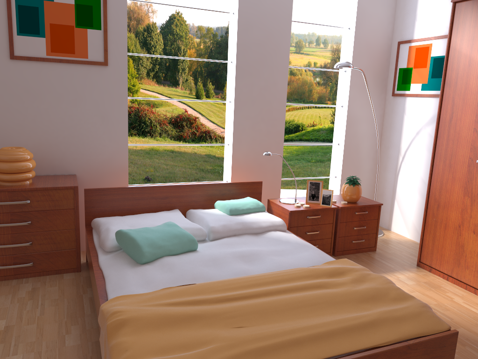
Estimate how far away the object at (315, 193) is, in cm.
338.7
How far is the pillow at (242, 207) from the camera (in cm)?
322.4
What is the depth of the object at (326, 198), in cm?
331.6
